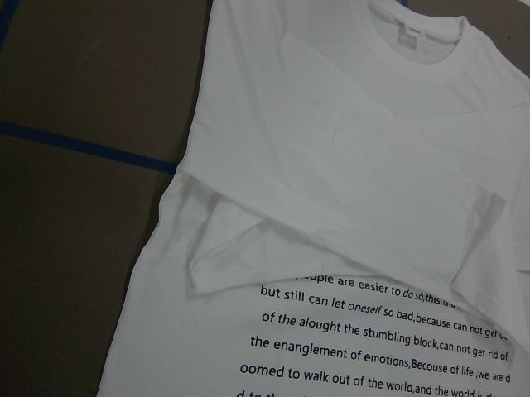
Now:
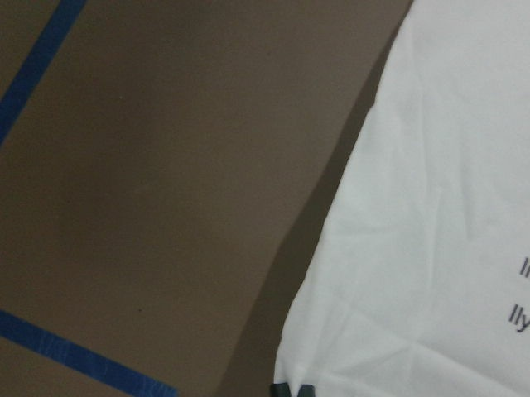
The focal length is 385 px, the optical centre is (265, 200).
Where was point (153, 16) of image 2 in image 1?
out of view
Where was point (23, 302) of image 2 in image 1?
out of view
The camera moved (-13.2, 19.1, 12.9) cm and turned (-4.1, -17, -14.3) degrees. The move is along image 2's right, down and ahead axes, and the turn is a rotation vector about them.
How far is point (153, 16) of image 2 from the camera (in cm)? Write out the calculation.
In image 1: out of view, so can't triangulate
Estimated depth ≈ 17.9 cm
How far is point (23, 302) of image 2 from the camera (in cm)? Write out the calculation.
In image 1: out of view, so can't triangulate
Estimated depth ≈ 16.3 cm
